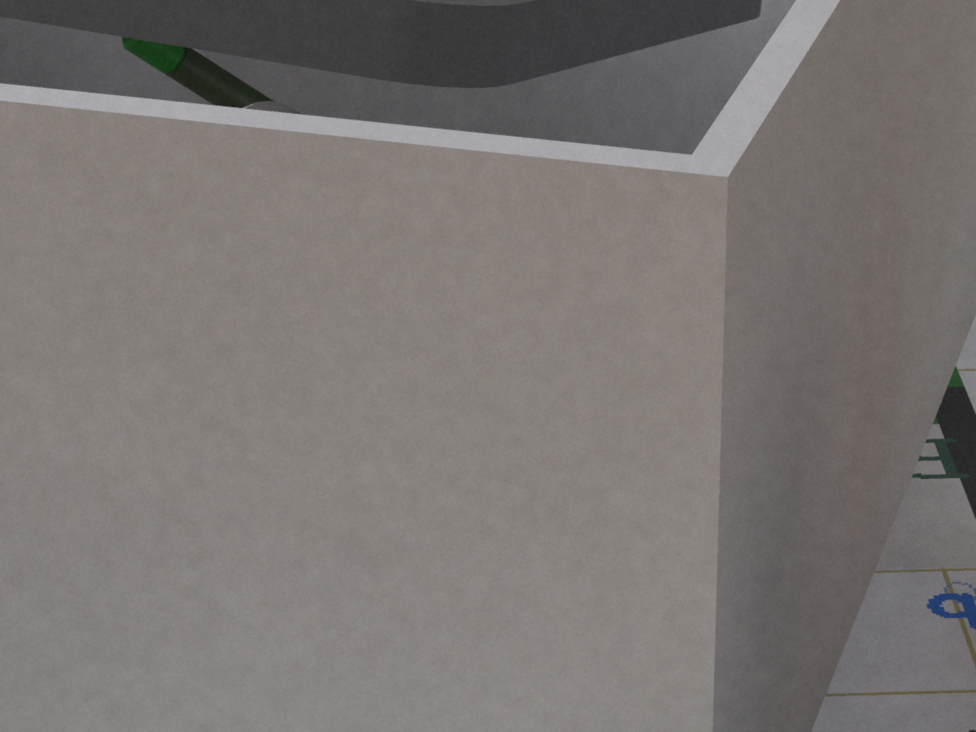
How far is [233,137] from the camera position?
534 millimetres

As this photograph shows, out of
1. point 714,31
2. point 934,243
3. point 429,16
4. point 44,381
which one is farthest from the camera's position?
point 714,31

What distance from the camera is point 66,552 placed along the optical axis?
0.58m

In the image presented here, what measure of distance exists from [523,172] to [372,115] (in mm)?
429

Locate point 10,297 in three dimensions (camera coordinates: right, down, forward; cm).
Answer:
(-8.9, -1.3, 56.2)

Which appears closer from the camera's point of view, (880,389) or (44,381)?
(44,381)

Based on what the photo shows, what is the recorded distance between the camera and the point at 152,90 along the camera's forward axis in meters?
0.92

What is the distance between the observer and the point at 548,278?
20.75 inches

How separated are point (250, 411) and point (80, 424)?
3.5cm

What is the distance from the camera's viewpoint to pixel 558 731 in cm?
56.6

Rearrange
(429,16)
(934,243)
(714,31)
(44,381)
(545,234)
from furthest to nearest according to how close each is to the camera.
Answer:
(714,31), (934,243), (429,16), (44,381), (545,234)

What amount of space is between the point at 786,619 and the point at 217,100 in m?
0.18

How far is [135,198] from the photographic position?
545 millimetres

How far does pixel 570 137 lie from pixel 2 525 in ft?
1.23

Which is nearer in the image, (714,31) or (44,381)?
(44,381)

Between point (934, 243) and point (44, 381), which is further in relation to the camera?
point (934, 243)

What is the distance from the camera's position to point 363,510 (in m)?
0.56

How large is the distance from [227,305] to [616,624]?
0.301 ft

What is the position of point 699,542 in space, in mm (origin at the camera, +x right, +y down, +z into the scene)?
(38, 31, 540)

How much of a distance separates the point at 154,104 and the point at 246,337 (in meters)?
0.04

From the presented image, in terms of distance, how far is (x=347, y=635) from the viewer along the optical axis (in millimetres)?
571

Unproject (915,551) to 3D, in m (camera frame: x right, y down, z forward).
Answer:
(0.105, 0.045, 0.742)

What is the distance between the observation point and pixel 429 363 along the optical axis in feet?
1.78
